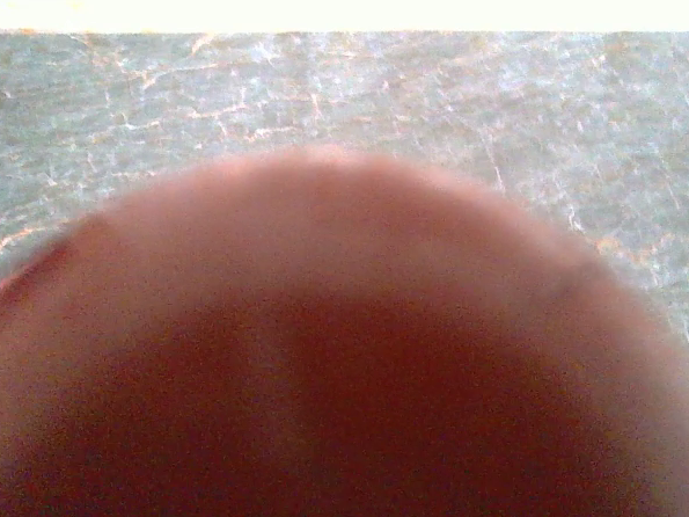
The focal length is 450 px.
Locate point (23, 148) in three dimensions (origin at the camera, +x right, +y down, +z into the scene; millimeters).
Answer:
(-283, -96, 398)

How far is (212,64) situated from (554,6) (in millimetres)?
339

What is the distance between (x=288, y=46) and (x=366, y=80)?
96 millimetres

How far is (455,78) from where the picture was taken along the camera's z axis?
41.9 centimetres

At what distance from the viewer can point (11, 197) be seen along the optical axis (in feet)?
1.206

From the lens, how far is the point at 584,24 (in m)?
0.448

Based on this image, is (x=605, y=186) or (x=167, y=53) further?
(x=167, y=53)

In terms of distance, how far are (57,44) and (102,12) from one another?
0.059m

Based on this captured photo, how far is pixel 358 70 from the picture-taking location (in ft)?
1.419

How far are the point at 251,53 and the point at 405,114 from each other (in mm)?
176

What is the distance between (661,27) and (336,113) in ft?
1.114

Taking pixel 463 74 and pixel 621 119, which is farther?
pixel 463 74

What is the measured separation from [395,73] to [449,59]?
5.7cm

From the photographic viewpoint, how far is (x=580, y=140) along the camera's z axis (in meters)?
0.370

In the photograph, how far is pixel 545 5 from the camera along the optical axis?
1.429 feet

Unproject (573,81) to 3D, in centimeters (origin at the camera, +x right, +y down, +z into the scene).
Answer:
(21.0, -16.1, 40.9)

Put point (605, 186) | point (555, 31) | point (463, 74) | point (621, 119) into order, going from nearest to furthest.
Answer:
point (605, 186)
point (621, 119)
point (463, 74)
point (555, 31)

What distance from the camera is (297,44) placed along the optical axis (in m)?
0.459

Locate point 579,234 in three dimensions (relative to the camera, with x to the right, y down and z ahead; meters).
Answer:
(0.169, -0.017, 0.322)

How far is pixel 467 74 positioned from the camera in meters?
0.420

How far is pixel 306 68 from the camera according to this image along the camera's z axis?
17.22 inches

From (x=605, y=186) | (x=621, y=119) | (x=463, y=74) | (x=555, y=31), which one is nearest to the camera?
(x=605, y=186)

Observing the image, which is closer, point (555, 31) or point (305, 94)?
point (305, 94)
